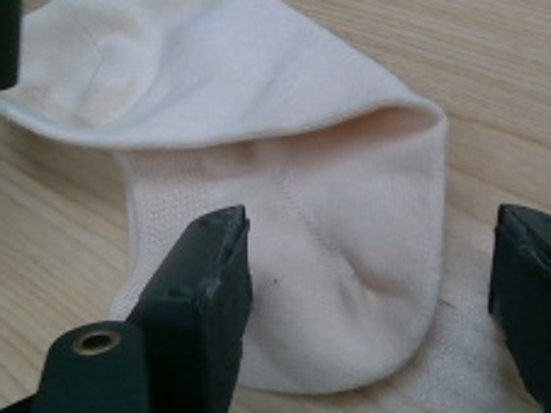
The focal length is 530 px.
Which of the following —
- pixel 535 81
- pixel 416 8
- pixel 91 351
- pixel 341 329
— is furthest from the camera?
pixel 416 8

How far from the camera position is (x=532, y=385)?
8.5 centimetres

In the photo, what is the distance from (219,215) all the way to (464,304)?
0.171 feet

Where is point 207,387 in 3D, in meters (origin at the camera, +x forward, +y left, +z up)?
(0.069, 0.009, -0.024)

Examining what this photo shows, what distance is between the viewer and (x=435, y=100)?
5.22 inches

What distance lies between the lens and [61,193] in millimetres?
148

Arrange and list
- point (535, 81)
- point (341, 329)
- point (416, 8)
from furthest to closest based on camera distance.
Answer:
1. point (416, 8)
2. point (535, 81)
3. point (341, 329)

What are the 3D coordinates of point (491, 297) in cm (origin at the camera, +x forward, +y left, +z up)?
(10.2, -4.4, -1.8)

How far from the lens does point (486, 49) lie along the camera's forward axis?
0.137 metres

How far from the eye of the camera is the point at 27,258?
139 mm

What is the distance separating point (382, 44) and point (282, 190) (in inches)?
2.60

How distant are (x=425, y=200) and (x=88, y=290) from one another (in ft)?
0.273

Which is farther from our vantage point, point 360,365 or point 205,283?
point 360,365

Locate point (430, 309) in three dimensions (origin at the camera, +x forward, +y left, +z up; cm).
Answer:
(9.8, -3.0, -2.0)

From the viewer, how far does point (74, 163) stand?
15.2 centimetres

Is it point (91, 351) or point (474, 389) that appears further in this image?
point (474, 389)

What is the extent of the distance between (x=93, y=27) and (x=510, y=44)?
4.80 inches

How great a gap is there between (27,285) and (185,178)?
5.3 cm

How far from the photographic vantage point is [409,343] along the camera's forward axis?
0.335 ft

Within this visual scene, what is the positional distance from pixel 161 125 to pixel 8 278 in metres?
0.063

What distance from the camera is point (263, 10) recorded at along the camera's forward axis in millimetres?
135

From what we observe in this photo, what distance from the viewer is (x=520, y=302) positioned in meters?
0.079
